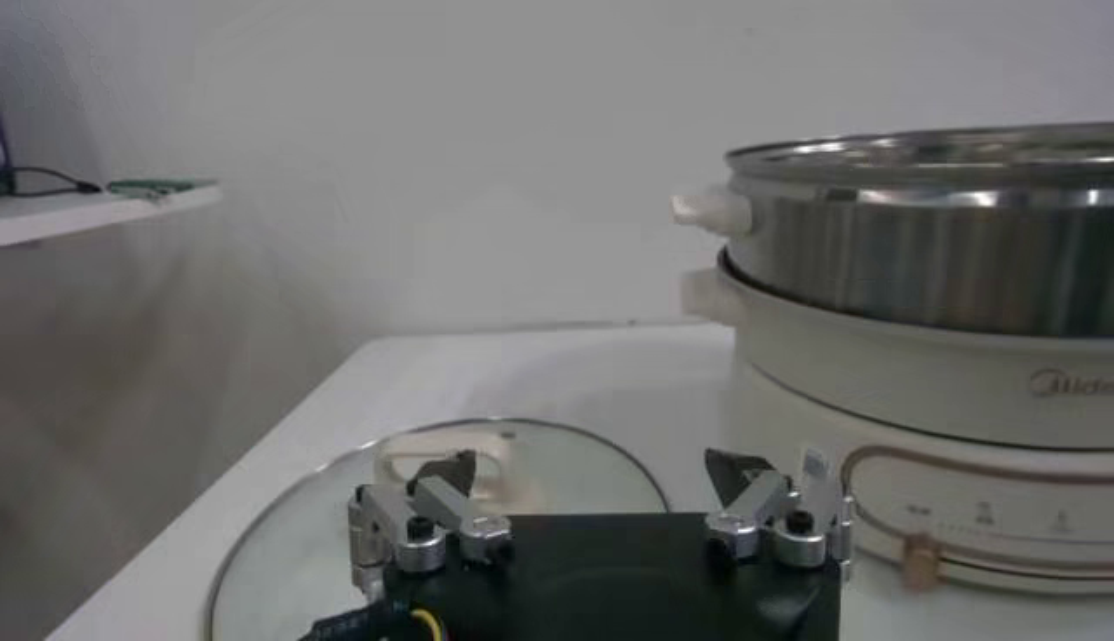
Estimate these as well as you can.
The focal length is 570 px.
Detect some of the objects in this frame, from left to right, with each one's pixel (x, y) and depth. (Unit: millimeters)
1. white wall shelf: [21, 220], 410 mm
2. glass pot lid: [289, 568], 354 mm
3. white electric cooker: [928, 314], 259 mm
4. stainless steel steamer pot: [1005, 230], 234 mm

